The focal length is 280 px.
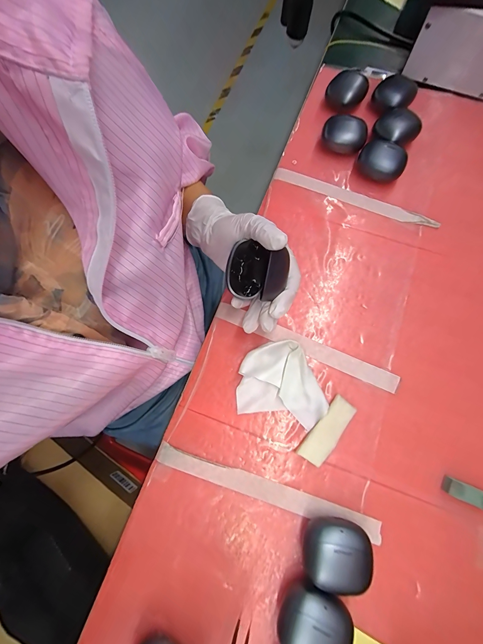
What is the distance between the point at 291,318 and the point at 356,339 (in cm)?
7.4

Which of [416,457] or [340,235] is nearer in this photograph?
[416,457]

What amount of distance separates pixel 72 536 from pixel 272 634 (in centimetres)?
34.2

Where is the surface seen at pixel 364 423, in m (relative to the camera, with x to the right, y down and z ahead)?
(0.126, 0.103, 0.282)

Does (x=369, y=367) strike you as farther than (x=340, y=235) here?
No

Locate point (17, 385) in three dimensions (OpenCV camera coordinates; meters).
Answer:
(-0.150, 0.043, 0.190)

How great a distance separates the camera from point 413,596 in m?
0.24

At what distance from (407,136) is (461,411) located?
355 millimetres

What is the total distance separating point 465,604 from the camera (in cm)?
23.8

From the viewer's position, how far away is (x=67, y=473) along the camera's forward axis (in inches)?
18.76

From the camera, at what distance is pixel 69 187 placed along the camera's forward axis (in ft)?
0.56

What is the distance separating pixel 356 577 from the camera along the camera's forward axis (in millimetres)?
225

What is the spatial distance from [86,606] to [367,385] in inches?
17.78

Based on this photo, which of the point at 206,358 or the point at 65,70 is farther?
the point at 206,358

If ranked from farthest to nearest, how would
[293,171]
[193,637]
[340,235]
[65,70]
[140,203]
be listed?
[293,171] → [340,235] → [193,637] → [140,203] → [65,70]

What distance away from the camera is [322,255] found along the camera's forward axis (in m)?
0.34

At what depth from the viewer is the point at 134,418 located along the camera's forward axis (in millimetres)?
452

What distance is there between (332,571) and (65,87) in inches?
14.31

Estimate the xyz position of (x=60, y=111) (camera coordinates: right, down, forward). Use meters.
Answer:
(-0.089, -0.104, 0.135)

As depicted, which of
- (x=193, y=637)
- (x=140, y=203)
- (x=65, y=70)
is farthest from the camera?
(x=193, y=637)

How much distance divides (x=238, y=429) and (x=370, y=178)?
0.35 m

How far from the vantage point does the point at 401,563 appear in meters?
0.25

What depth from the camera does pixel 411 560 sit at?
9.78 inches
